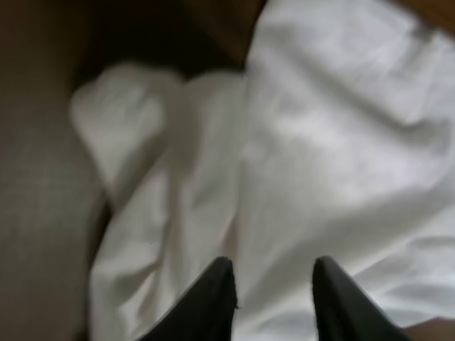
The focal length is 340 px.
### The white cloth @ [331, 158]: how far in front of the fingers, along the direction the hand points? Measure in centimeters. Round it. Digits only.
10

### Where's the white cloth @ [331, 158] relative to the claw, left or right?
right

